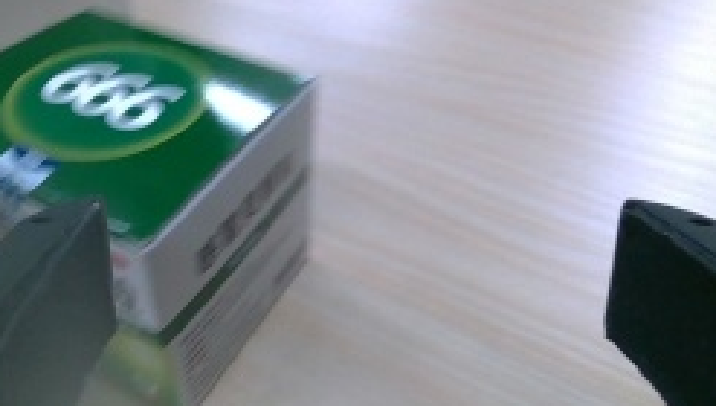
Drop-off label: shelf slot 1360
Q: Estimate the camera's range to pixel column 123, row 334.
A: It's roughly 15.4 centimeters from the lens.
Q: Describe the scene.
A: A green and white box with 666 printed on its top sits on a light wood-grain surface. Two dark gripper fingers are visible at the left and right edges. The rest of the surface in view is empty, with some glare at the upper right.
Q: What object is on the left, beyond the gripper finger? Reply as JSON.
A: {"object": "box"}
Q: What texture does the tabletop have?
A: Pale wood grain
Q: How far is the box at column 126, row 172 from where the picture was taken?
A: I'd say 14.2 centimeters.
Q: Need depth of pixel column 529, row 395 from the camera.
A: I'd say 19.7 centimeters.
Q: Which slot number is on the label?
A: 1360
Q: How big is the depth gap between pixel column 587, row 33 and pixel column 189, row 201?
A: 22.5 centimeters.
